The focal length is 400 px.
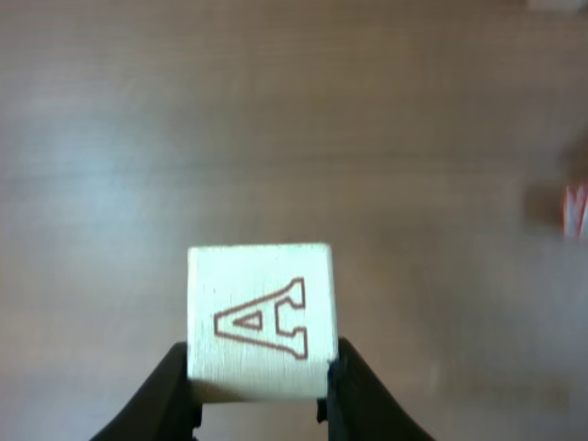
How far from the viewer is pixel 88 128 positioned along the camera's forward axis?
27.1 cm

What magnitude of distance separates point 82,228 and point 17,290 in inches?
2.71

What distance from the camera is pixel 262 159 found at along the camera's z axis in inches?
10.65

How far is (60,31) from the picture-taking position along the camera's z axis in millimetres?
270

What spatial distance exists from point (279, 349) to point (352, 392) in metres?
0.019

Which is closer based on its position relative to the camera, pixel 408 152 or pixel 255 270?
pixel 255 270

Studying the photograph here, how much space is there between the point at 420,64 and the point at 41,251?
0.294 meters

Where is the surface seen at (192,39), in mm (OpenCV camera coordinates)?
(-70, -124, 269)

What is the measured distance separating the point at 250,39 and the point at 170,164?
0.101m

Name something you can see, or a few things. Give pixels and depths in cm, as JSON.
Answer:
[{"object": "lettered cube", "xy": [263, 321], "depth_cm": 8.5}]

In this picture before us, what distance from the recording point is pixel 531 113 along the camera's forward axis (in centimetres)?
26.8

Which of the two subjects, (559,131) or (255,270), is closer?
(255,270)

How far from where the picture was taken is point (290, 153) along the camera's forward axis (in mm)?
270

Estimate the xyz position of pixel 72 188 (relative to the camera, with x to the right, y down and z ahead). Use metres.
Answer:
(-0.158, -0.023, 0.273)

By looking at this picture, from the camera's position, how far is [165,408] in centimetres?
6.4

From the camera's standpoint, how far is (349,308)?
27.3 centimetres

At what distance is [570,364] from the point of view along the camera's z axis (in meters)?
0.272
